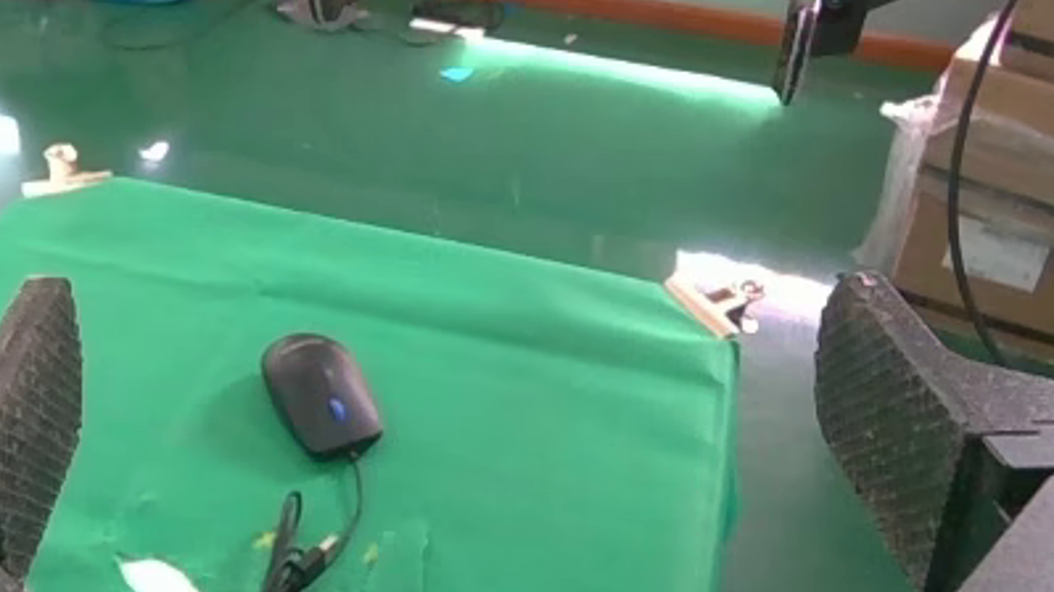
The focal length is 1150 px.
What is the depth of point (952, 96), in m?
1.91
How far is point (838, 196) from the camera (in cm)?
264.1
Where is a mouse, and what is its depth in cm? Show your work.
Pixel: (318, 392)
Opposite edges: (280, 416), (362, 375)
Size in pixels = √((362 − 280)² + (416 − 375)²) = 92 px
Physical size ≈ 5.9 cm
Depth = focal length × physical size / size in pixels = 1150 × 5.9 / 92 = 73.8 cm
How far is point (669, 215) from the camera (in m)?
2.57
